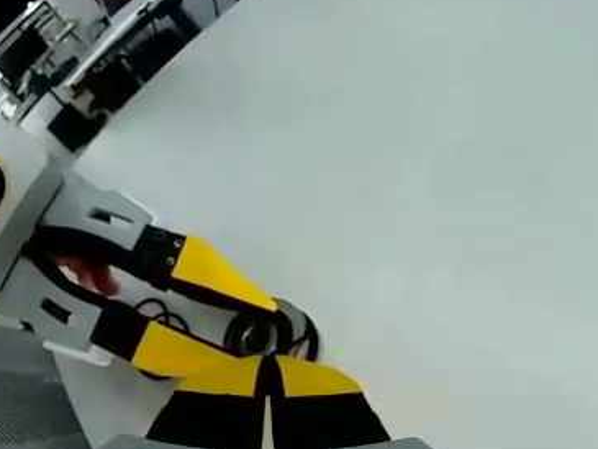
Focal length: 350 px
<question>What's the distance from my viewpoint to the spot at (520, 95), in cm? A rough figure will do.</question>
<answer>Its depth is about 17 centimeters.</answer>
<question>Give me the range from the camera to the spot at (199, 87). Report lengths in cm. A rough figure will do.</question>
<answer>It's about 39 centimeters away.</answer>
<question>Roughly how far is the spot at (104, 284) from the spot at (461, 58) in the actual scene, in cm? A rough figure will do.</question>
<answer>approx 29 centimeters</answer>
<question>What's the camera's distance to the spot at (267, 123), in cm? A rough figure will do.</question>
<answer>It's roughly 27 centimeters from the lens.</answer>
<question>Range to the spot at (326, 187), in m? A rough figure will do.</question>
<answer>I'd estimate 0.20 meters.</answer>
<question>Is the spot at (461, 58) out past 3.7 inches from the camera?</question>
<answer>yep</answer>
